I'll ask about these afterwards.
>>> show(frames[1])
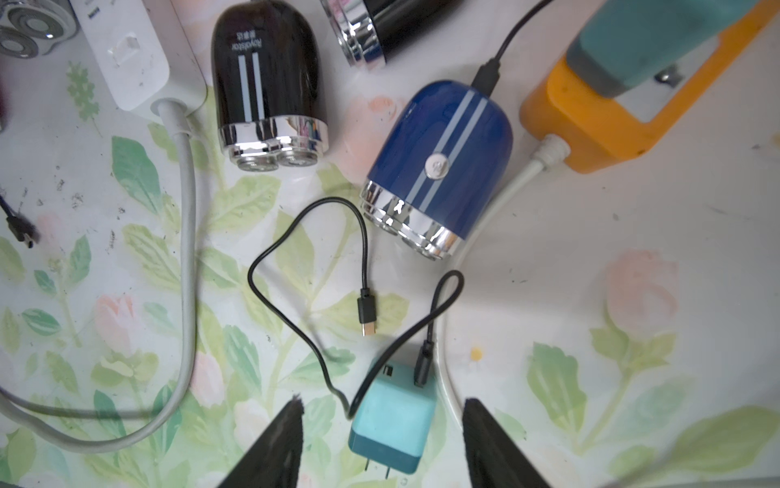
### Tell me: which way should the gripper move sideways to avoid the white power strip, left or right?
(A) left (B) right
B

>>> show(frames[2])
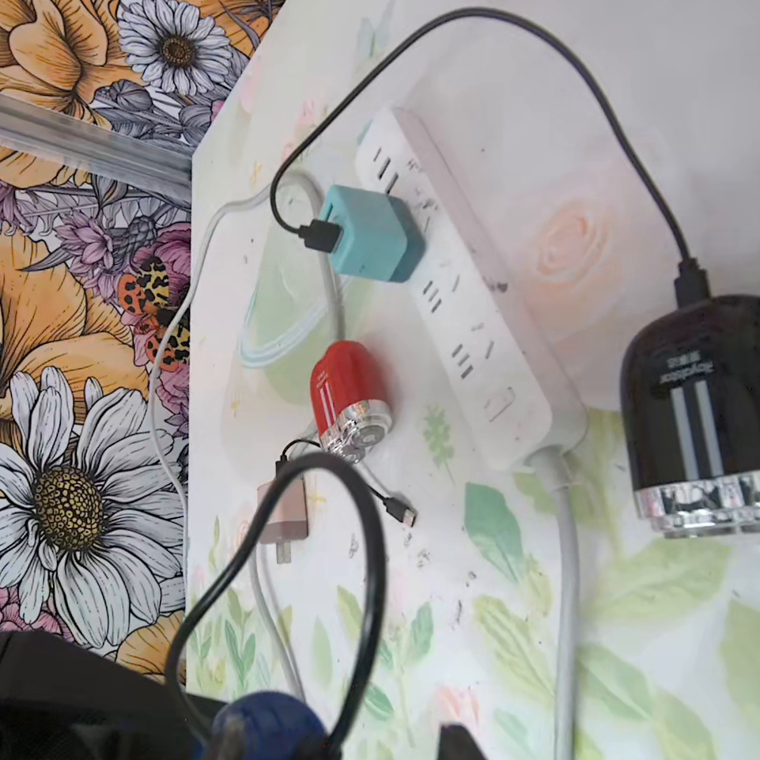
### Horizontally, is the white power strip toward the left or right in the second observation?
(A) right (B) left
A

